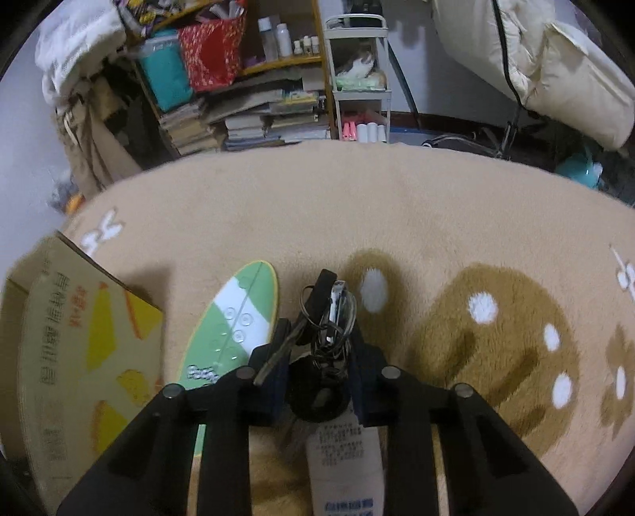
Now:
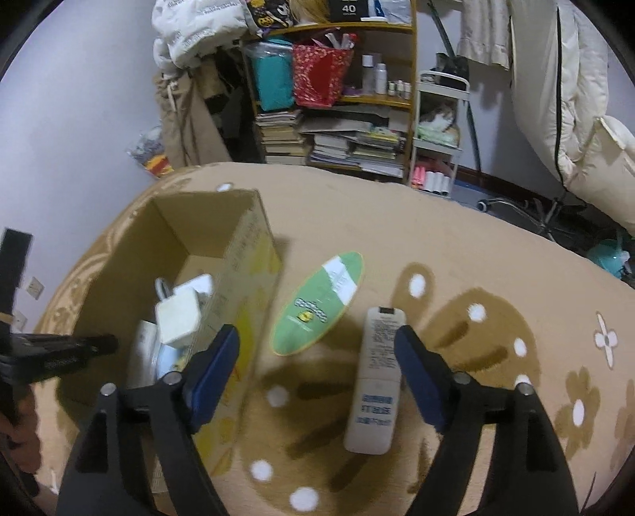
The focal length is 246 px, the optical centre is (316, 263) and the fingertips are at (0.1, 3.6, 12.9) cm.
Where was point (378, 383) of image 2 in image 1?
[344, 485]
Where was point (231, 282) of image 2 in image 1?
[55, 405]
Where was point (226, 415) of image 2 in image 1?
out of view
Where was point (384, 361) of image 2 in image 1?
[344, 450]
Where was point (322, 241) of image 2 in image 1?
[211, 257]
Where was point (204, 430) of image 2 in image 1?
out of view
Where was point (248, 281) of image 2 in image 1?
[91, 380]
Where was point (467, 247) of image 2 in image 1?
[437, 202]
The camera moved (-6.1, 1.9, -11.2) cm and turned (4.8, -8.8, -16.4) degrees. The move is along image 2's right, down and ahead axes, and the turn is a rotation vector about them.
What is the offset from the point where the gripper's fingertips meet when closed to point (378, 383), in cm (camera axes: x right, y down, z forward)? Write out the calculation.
In image 1: (344, 485)
Lens distortion: too large to triangulate
Estimated depth ≈ 19.0 cm
Right of the camera ≈ 5.4 cm
Down from the camera ≈ 10.4 cm
From the fingertips = (right, down, depth) - fingertips = (5.4, 10.4, 19.0) - (0.1, 3.6, 12.9) = (5.3, 6.8, 6.1) cm
Between the fingers? no
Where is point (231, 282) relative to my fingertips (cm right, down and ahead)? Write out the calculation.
In image 1: (55, 405)
Lens distortion: too large to triangulate
Estimated depth ≈ 16.8 cm
Right of the camera ≈ -6.0 cm
Down from the camera ≈ 1.3 cm
From the fingertips = (right, down, depth) - fingertips = (-6.0, 1.3, 16.8) - (0.1, 3.6, 12.9) = (-6.1, -2.3, 3.9) cm
Between the fingers? no
